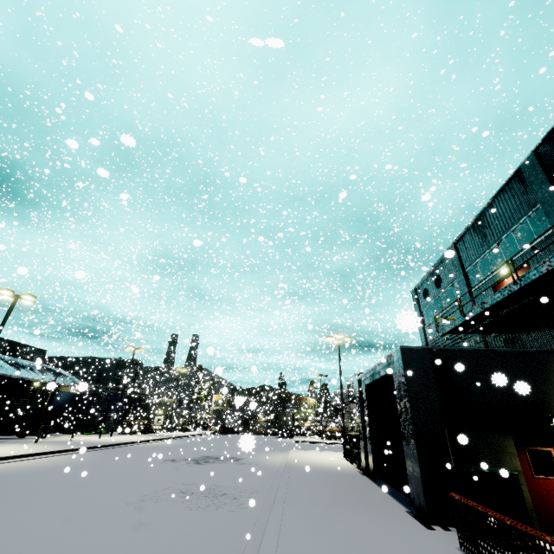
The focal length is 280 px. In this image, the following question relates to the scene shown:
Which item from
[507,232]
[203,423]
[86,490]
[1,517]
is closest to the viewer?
[1,517]

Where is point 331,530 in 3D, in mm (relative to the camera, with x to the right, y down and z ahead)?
(1349, 6313, 6906)

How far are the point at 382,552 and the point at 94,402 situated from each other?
46143mm

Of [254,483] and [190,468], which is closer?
[254,483]

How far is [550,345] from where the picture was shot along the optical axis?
42.9 ft

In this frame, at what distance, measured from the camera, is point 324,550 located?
18.9ft

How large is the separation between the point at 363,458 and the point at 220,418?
41.1m

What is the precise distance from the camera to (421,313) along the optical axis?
2670 centimetres

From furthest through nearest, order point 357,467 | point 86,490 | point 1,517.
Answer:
1. point 357,467
2. point 86,490
3. point 1,517

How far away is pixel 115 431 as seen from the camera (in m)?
43.3

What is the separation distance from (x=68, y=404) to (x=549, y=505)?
51.4 meters

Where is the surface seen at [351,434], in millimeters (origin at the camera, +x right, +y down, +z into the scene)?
(5448, 11495, 20156)

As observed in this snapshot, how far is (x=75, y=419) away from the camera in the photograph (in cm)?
3938

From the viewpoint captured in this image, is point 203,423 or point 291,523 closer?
point 291,523

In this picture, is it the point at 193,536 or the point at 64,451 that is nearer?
the point at 193,536

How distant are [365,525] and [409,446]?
9.05 feet

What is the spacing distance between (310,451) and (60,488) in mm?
20851

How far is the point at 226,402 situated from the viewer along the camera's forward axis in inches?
2569

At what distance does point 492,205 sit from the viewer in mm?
17016

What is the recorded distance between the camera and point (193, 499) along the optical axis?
1002cm

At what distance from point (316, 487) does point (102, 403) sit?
40871 mm

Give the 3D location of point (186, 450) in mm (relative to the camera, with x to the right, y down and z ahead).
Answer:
(-8001, 15351, 24500)

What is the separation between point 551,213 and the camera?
12.8 metres
